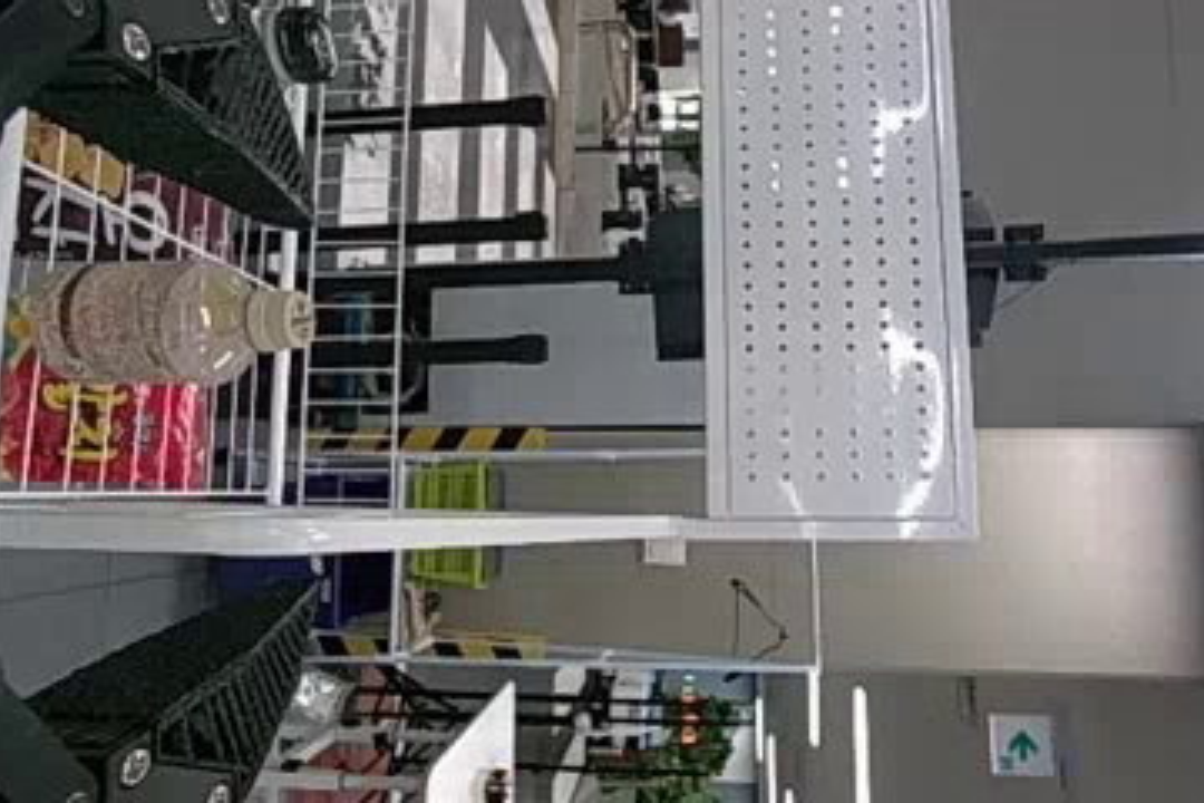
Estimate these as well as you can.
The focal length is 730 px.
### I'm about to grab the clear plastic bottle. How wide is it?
About 6 cm across.

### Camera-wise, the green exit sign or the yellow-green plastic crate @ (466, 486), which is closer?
Pretty sure it's the yellow-green plastic crate.

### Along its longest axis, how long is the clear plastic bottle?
I'd say 13 cm.

